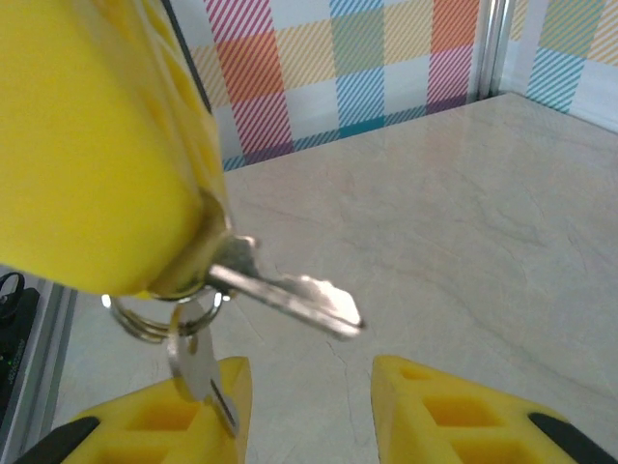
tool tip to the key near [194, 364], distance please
I estimate 0.042m.
